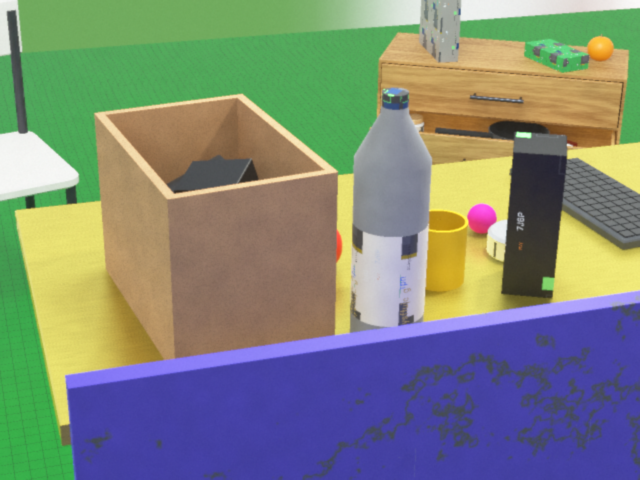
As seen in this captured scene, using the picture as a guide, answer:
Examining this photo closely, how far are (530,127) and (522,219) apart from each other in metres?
1.991

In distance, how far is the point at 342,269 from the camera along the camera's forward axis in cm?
161.8

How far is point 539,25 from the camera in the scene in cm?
638.5

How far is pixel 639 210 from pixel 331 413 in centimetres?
92.6

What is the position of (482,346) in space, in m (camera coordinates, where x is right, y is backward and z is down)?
(0.136, -1.007, 0.089)

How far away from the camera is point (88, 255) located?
1.649 metres

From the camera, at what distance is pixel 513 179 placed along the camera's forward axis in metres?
1.489

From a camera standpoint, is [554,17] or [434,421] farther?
[554,17]

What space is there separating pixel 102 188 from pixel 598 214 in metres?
0.717

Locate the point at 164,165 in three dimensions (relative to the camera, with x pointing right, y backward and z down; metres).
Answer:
(-0.204, -1.576, -0.098)

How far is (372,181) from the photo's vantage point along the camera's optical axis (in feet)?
4.348

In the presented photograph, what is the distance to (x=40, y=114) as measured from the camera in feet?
16.442

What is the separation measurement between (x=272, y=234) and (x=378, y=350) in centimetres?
39.3

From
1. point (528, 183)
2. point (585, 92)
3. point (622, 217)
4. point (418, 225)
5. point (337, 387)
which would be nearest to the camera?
point (337, 387)

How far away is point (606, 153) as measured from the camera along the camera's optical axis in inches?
79.74

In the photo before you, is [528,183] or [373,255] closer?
[373,255]

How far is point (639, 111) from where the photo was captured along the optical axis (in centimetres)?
513.0
